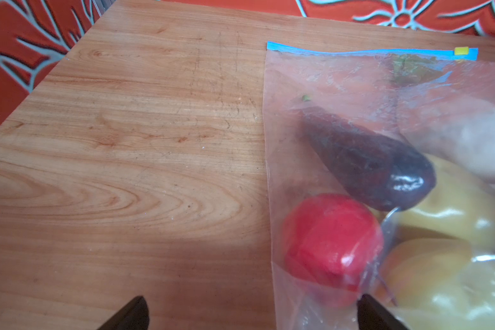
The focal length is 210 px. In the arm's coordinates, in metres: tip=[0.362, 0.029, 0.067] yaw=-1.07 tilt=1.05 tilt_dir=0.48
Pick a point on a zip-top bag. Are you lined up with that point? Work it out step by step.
Zip-top bag: pixel (332, 86)
Where the gripper would land if lowered vertically: (247, 316)
Error right in the picture: about 0.103 m
Error up in the picture: about 0.226 m
Picture right, in the arm's axes = (cos(yaw), sin(yaw)) = (cos(-1.07), sin(-1.07)) = (0.480, -0.877)
Picture up, in the arm's axes = (-sin(yaw), cos(yaw)) = (0.877, 0.480)
Move = error right * picture right + error up * picture up = 0.103 * (0.480, -0.877) + 0.226 * (0.877, 0.480) = (0.248, 0.018) m
Target = tip + move = (0.362, 0.029) + (0.248, 0.018) = (0.610, 0.047) m
Distance to move = sqrt(0.248^2 + 0.018^2) = 0.249 m
Lined up (within 0.02 m)? 0.249 >= 0.02, so no
